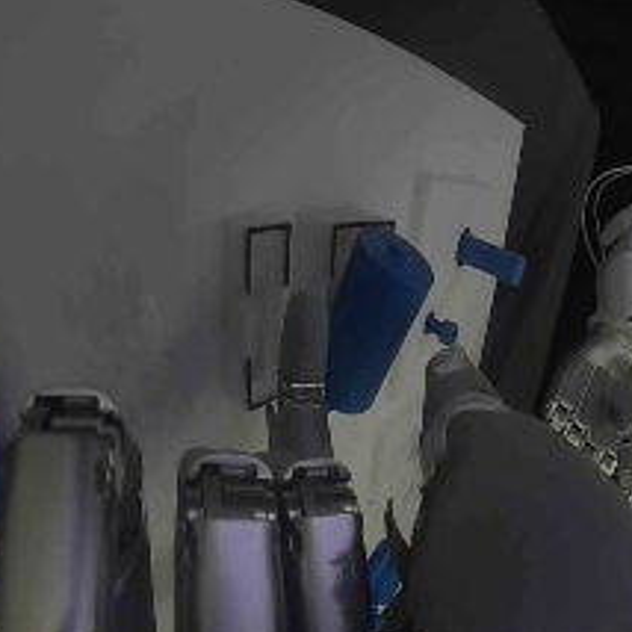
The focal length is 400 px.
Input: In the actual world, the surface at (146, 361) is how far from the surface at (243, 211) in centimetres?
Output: 5.4cm
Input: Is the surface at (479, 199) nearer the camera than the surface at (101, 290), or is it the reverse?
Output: The surface at (101, 290)
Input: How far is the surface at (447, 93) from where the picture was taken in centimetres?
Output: 21.6cm
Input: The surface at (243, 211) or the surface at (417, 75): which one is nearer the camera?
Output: The surface at (243, 211)
